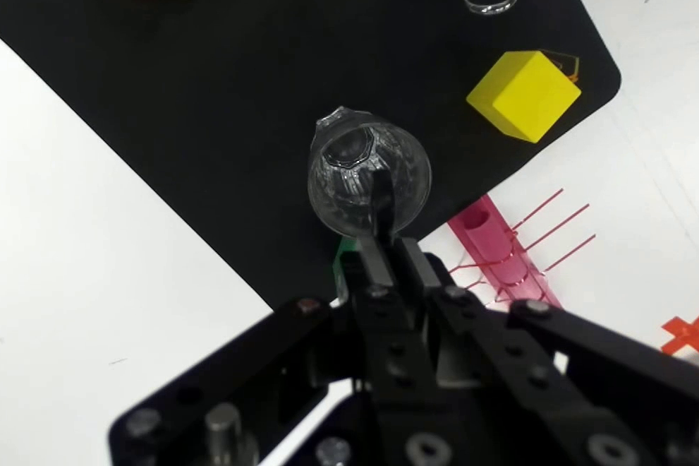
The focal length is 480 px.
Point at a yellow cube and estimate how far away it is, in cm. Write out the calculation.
Position in the image: (524, 94)
Endpoints: (493, 67), (554, 122)
Apparent size = sqrt((554 - 493)^2 + (122 - 67)^2) = 82 px
True size ≈ 6.4 cm
Depth = focal length * true size / apparent size = 480 * 6.4 / 82 = 37.5 cm
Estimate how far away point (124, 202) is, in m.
0.434
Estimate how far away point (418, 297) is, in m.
0.136
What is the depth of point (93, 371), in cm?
49.9
